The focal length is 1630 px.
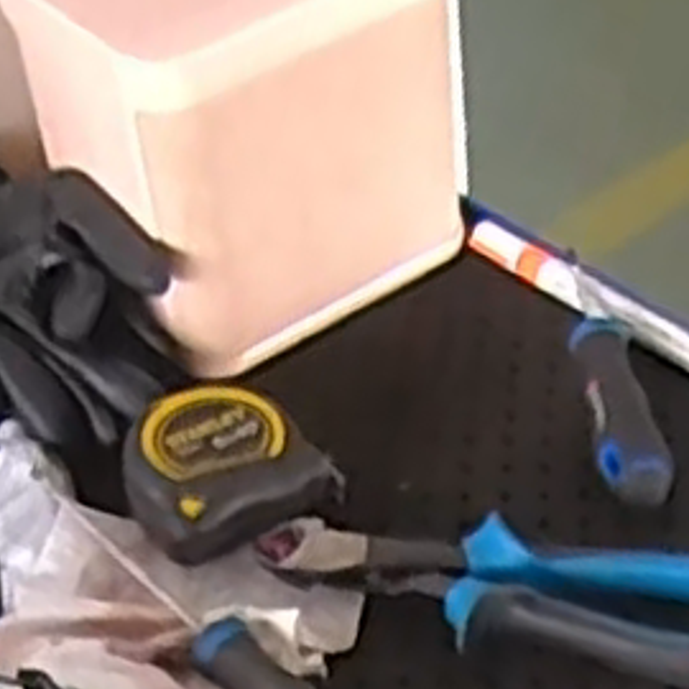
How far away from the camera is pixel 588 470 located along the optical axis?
0.642 metres

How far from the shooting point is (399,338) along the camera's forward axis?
2.342ft

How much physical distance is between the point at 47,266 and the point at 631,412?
0.245 metres

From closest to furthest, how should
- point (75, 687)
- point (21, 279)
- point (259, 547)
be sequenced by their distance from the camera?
point (75, 687), point (259, 547), point (21, 279)

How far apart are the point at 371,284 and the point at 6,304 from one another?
160 millimetres

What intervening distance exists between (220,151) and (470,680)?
9.11 inches

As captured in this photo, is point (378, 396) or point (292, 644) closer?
point (292, 644)

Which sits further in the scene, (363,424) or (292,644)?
(363,424)

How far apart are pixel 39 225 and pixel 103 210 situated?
0.137 ft

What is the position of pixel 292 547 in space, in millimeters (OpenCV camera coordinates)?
(-20, 76, 608)

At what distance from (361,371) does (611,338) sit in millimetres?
107

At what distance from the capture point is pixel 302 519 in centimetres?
60.7

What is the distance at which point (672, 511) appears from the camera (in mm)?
618

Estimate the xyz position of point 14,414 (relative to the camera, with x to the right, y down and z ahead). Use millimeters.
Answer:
(-134, 29, 665)

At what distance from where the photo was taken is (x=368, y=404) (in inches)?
26.67

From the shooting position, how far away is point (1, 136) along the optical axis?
768mm

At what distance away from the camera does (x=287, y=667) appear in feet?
1.832

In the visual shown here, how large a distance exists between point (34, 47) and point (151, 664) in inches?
10.72

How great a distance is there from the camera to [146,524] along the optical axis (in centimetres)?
61.5

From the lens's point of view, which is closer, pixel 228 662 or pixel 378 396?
pixel 228 662

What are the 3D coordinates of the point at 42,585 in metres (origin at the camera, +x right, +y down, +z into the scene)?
(-0.109, 0.087, 0.581)

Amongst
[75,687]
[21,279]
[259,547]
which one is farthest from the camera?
[21,279]

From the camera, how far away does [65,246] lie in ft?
2.214
